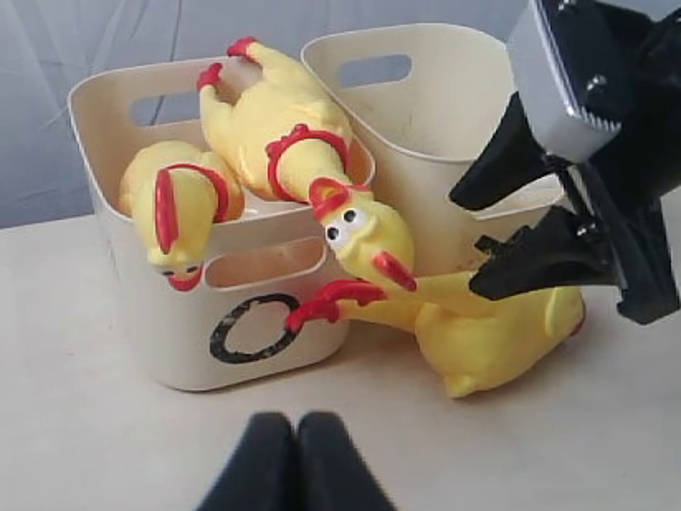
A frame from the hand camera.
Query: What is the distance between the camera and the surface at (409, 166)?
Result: Around 552 millimeters.
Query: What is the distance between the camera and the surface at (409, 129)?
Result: Around 794 millimeters.
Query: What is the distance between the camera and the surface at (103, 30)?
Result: Around 794 millimeters.
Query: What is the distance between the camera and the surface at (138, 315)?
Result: Around 528 millimeters.
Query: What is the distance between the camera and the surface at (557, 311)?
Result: Around 565 millimeters.
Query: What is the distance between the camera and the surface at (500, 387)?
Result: Around 578 millimeters.
